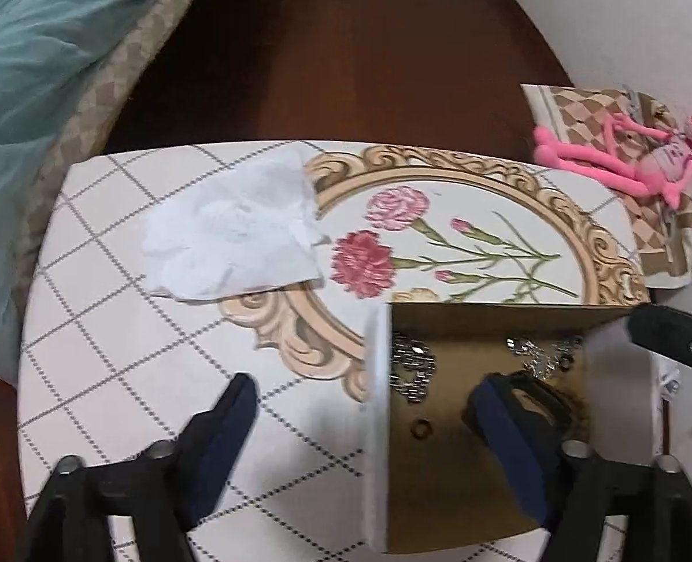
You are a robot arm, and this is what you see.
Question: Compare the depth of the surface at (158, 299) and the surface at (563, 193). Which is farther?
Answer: The surface at (563, 193).

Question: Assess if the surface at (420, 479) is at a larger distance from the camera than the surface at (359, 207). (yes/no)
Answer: No.

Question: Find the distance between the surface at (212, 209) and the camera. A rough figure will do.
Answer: Around 24 cm.

